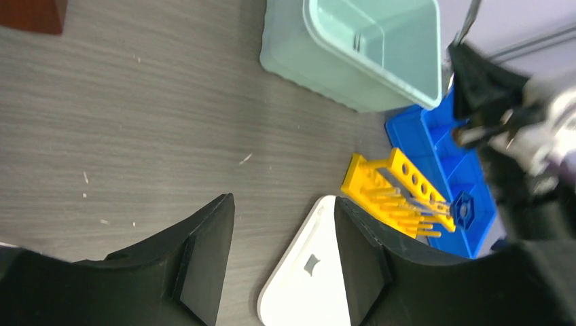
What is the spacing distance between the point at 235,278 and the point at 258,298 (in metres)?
0.042

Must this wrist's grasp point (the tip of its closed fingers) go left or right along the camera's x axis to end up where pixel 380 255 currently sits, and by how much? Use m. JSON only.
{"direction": "right", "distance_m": 0.027}

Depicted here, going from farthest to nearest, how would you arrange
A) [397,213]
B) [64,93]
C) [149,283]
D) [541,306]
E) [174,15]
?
[397,213]
[174,15]
[64,93]
[149,283]
[541,306]

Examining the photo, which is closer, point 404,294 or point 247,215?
point 404,294

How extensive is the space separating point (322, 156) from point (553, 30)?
26.27 inches

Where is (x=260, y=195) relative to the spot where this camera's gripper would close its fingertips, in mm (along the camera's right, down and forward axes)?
(-36, 27, 267)

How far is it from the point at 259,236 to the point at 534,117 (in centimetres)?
33.0

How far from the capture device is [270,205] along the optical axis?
425mm

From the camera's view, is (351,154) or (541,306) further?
(351,154)

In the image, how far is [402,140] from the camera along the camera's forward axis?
1.994 ft

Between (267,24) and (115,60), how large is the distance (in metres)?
0.225

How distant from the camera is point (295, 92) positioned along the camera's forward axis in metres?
0.480

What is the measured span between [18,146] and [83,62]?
4.05 inches

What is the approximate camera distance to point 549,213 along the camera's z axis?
22.1 cm

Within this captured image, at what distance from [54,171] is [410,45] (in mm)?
559

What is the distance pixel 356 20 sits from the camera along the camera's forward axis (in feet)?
1.821

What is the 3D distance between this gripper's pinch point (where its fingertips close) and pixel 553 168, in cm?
21.7

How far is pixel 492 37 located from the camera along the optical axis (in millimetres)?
723

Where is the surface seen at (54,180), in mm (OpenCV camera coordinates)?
(-225, 17, 279)

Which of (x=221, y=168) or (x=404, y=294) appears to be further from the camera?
(x=221, y=168)

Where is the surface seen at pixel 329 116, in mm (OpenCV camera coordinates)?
(74, -84, 523)

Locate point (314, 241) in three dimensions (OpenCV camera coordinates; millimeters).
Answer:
(41, 122, 461)

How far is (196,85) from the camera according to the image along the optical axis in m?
0.377

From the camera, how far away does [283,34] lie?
0.377 metres

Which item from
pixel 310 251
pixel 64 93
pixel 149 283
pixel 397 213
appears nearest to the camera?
pixel 149 283

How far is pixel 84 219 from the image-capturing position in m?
0.290

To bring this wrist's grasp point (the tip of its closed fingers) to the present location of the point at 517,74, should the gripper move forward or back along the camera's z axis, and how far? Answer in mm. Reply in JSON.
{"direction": "forward", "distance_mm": 84}
